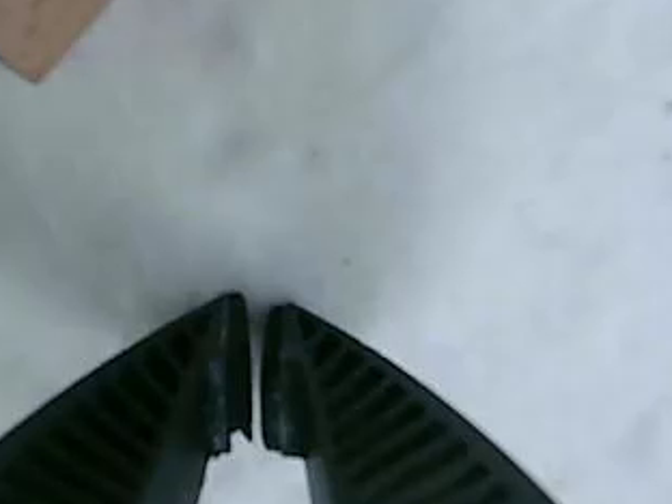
(1) What's the distance between the surface at (138,67) and the surface at (457,242)? (in mm)
Solution: 42 millimeters
(2) What's the depth of the surface at (138,67) in this frame? (in mm)
Solution: 103 millimeters
(3) I'd like to know the distance between the surface at (427,212) and the surface at (296,59). (in mm)
Solution: 24 millimeters
(4) Can you estimate how far the surface at (242,337) is from the surface at (93,182)? (in mm)
Solution: 25 millimeters
(5) How far from the camera would you say the surface at (93,182) is? (in mm)
Solution: 109 millimeters
(6) If I'm looking through this camera, how far away is the surface at (457,242)? (in mm)
Solution: 114 millimeters
